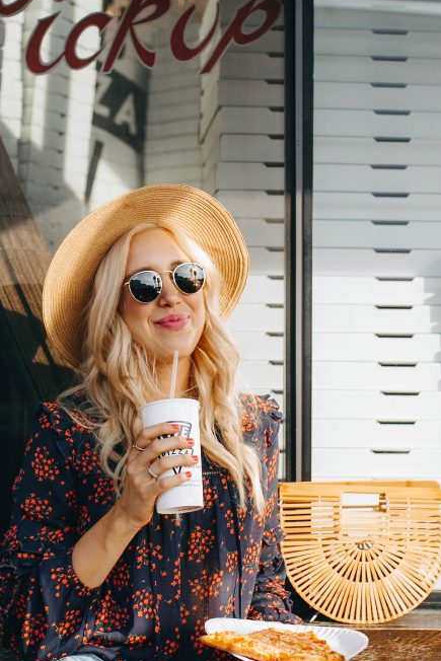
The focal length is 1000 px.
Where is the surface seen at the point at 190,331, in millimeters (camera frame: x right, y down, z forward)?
(-68, 1, 2217)

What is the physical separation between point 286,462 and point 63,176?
1.15m

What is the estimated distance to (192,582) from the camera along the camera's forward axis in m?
2.12

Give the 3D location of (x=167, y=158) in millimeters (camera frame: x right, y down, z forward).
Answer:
(-170, -553, 3195)

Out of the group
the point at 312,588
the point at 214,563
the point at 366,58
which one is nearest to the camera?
the point at 214,563

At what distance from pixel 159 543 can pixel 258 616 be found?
332 mm

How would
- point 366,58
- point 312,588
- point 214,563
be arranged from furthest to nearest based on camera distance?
point 366,58, point 312,588, point 214,563

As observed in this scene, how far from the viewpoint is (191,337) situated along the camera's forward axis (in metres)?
2.22

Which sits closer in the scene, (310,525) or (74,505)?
(74,505)

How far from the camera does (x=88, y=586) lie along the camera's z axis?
6.62 feet

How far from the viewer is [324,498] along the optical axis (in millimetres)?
2829

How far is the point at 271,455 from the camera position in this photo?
7.73 feet

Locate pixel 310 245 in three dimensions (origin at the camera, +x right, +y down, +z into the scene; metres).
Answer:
(0.27, -0.26, 3.06)

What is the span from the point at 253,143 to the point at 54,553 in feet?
5.17

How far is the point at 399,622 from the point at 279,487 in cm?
57

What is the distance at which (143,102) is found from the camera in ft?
10.4

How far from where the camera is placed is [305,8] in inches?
120

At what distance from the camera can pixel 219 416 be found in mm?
2245

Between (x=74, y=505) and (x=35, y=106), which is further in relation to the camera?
(x=35, y=106)

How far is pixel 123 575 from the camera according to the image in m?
2.09

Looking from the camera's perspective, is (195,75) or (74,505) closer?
(74,505)

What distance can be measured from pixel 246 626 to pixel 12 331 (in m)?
1.31

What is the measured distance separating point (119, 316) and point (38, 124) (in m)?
1.15
